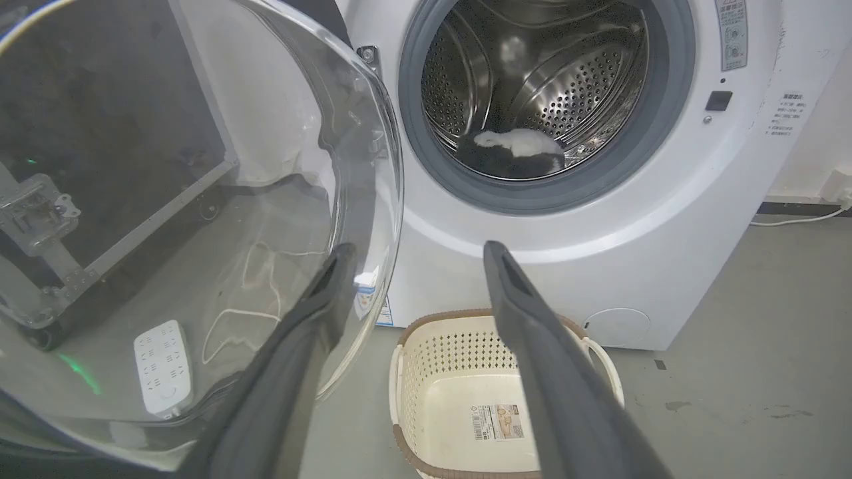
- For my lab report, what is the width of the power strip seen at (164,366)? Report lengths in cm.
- about 10.4cm
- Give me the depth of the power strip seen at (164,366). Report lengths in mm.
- about 644mm
